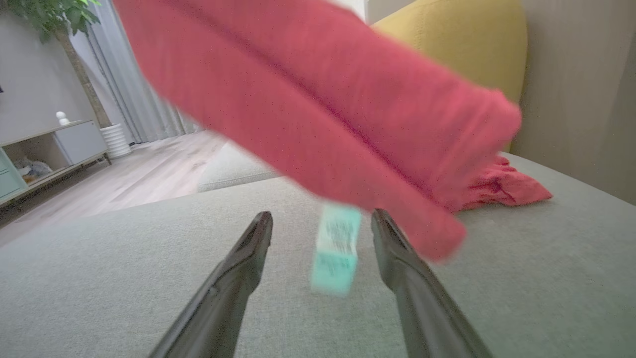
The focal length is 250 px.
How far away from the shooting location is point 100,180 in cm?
212.5

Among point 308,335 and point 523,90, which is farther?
point 523,90

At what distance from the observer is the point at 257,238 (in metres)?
0.092

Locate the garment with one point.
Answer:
[323, 99]

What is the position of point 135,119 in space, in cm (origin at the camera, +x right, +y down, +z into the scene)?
(-257.1, -112.3, 337.6)

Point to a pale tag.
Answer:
(338, 248)

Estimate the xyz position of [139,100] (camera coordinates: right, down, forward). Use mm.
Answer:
(-2453, -1347, 3287)

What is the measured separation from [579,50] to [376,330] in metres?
0.671

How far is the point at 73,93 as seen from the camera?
254.5 cm

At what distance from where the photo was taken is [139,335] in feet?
0.686

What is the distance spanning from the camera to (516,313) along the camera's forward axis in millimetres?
181

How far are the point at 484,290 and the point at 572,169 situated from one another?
549mm

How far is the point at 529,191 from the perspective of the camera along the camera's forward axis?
276 mm

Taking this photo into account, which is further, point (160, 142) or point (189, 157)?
point (160, 142)

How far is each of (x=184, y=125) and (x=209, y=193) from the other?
3560mm

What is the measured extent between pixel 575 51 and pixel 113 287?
2.831ft

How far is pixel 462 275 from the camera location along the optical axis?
216 mm

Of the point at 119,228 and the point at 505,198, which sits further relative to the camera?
the point at 119,228

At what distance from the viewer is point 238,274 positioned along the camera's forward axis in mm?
76
